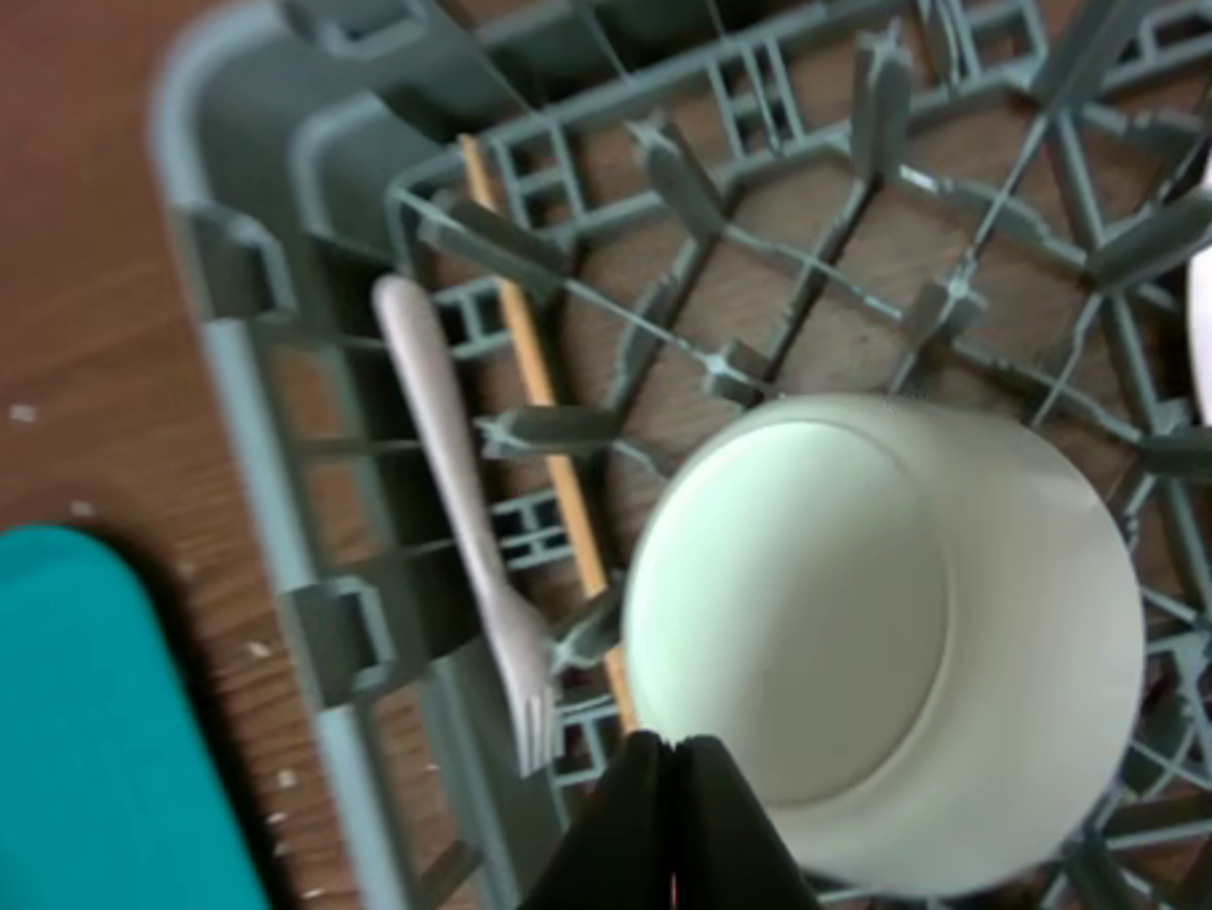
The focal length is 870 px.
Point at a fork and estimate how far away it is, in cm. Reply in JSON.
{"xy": [513, 625], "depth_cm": 26.5}
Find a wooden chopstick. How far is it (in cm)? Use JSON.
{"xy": [532, 361], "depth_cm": 26.5}
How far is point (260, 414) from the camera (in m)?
0.207
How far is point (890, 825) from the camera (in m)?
0.162
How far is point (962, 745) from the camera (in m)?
0.158
